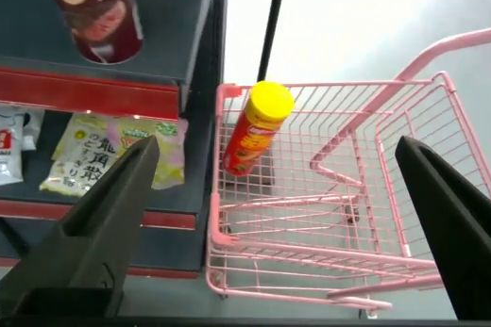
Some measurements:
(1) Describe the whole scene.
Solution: A dark shelf with red edging stands on the left, holding packaged goods and a dark red container. Next to it is a pink wire shopping cart on a pale floor, with a red cylindrical container with a yellow lid in it. Two dark gripper fingers frame the view from the left and right.
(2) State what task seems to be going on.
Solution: The gripper seems to be moving goods between the store shelf and the shopping cart.
(3) distance from camera to the object at x=255, y=127? Use a full sentence.
Solution: Looking through the camera, the object at x=255, y=127 is about 0.491m away.
(4) Quick check: width of the object at x=255, y=127? Use a full sentence.
Solution: The object at x=255, y=127 is roughly 0.063m across.
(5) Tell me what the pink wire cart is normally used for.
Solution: Carrying goods while shopping
